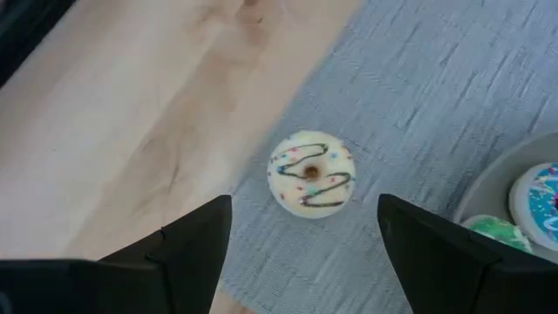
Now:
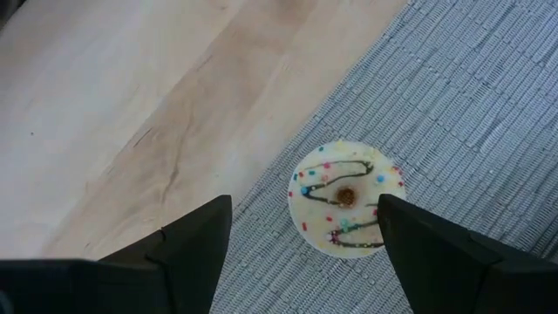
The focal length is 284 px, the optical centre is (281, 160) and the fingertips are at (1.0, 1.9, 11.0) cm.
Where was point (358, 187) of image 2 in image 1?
[319, 164]
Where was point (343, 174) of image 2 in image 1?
[306, 154]
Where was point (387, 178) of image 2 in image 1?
[339, 154]
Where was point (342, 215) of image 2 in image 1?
[309, 185]
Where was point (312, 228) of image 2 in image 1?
[288, 196]
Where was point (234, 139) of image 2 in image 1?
[220, 139]
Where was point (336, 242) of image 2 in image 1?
[307, 204]
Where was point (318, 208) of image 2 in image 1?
[291, 181]
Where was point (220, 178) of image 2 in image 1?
[213, 170]
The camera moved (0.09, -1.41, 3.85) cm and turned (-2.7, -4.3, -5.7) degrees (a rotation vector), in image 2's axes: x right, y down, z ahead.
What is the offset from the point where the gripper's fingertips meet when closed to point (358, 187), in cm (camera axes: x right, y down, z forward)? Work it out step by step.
Match in image 1: (319, 164)
Lens distortion: small
Without the rotation = (319, 164) rotated by (2.7, 4.3, 5.7) degrees = (341, 155)
Disparity in y = 155 - 187 = -32 px
Pixels from centre = 155 - 160 = -5 px
Depth = (focal length · move down - pixels from centre · move ahead) / disparity = (284 · (-1.41) - (-5) · 3.85) / (-32) = (-400.44 - (-19.25)) / (-32) = -381.19 / (-32) = 11.9 cm
Right of the camera = (x - centre x) · depth / focal length = (358 - 281) · 11.9 / 284 = 3.2 cm
Down from the camera = (y - centre y) · depth / focal length = (187 - 160) · 11.9 / 284 = 1.1 cm
From the fingertips = (right, down, depth) - fingertips = (3.2, 1.1, 11.9) - (1.0, 1.9, 11.0) = (2.2, -0.8, 0.9) cm
Between the fingers? maybe
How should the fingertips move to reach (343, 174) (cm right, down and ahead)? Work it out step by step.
Match in image 1: (306, 154)
Lens distortion: small
Without the rotation = (306, 154) rotated by (2.7, 4.3, 5.7) degrees = (329, 144)
Disparity in y = 144 - 174 = -30 px
Pixels from centre = 144 - 160 = -16 px
Depth = (focal length · move down - pixels from centre · move ahead) / disparity = (284 · (-1.41) - (-16) · 3.85) / (-30) = (-400.44 - (-61.6)) / (-30) = -338.84 / (-30) = 11.3 cm
Right of the camera = (x - centre x) · depth / focal length = (343 - 281) · 11.3 / 284 = 2.5 cm
Down from the camera = (y - centre y) · depth / focal length = (174 - 160) · 11.3 / 284 = 0.6 cm
From the fingertips = (right, down, depth) - fingertips = (2.5, 0.6, 11.3) - (1.0, 1.9, 11.0) = (1.5, -1.3, 0.3) cm
Between the fingers? maybe
